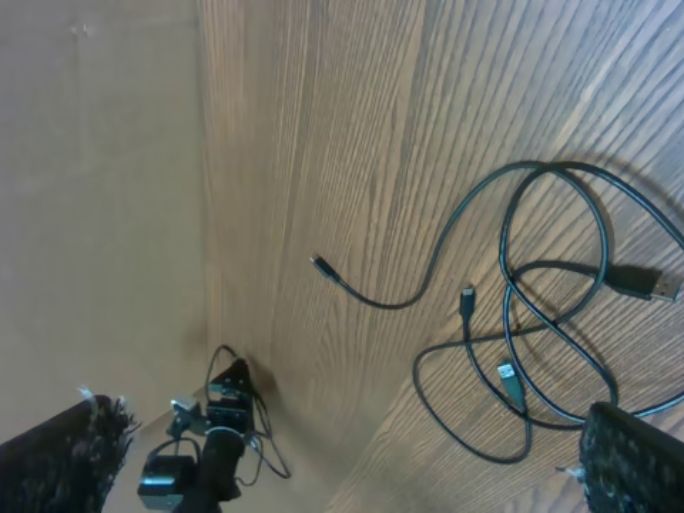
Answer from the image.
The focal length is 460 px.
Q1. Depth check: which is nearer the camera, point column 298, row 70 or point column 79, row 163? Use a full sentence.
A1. Of point column 79, row 163 and point column 298, row 70, the one nearer the lens is point column 298, row 70.

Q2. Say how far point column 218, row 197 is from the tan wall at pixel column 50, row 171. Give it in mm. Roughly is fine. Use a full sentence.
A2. The actual distance between point column 218, row 197 and the tan wall at pixel column 50, row 171 is close to 194 millimeters.

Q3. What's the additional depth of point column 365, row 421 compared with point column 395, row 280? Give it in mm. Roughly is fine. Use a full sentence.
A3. With point column 395, row 280 set to zero depth, point column 365, row 421 sits at 176 millimeters.

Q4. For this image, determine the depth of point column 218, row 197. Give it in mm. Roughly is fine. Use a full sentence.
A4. The depth at point column 218, row 197 is 618 millimeters.

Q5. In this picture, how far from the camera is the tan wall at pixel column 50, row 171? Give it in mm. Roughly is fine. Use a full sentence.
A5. The z-distance from the camera to the tan wall at pixel column 50, row 171 is 475 millimeters.

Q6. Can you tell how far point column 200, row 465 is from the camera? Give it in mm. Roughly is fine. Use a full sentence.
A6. The camera is separated from point column 200, row 465 by 666 millimeters.

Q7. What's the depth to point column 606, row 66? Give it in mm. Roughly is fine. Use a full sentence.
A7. The estimated depth of point column 606, row 66 from the camera is 246 millimeters.

